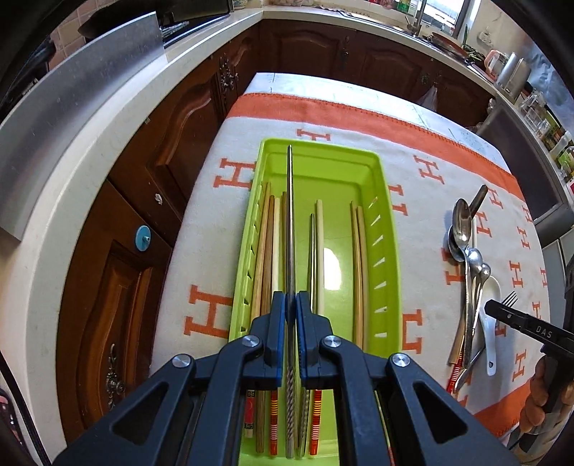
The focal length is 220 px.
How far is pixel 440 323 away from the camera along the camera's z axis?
0.582 feet

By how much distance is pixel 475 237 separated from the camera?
0.221 m

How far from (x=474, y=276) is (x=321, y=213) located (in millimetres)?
208

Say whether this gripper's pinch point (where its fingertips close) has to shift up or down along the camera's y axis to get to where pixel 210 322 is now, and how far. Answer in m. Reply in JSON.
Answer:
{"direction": "down", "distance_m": 0.032}

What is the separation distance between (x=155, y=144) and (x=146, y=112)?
72 mm

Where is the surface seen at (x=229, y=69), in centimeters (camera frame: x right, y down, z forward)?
(-14.6, -44.4, 42.3)

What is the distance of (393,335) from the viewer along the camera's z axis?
13.6cm

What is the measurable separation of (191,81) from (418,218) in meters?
0.415

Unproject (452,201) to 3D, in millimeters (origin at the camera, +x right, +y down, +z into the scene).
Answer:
(234, -59, 242)

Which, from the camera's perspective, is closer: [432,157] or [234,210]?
[234,210]

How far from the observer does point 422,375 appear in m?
0.054

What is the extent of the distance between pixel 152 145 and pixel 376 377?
1.118 feet

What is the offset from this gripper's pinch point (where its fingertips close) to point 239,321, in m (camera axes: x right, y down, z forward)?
(-0.031, 0.018, 0.010)

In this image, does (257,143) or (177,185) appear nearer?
(257,143)

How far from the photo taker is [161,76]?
18.6 centimetres

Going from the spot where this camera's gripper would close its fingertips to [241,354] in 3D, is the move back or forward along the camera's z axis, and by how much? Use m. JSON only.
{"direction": "back", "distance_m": 0.059}

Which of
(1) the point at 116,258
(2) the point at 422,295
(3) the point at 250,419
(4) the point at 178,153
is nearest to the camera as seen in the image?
(3) the point at 250,419

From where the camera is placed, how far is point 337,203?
22.1 centimetres

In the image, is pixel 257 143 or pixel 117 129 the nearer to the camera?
pixel 117 129

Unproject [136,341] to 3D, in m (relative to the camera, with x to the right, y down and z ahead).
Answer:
(-0.225, 0.147, 0.251)

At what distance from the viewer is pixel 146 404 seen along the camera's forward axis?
44mm

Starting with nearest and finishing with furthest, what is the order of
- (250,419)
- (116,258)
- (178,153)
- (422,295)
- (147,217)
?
(250,419), (422,295), (116,258), (147,217), (178,153)

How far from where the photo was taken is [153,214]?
28.9 centimetres

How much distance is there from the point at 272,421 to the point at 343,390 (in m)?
0.131

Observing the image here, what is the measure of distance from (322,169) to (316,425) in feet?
0.796

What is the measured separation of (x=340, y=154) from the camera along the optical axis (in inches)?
7.98

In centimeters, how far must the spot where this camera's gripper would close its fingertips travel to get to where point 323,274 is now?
6.6
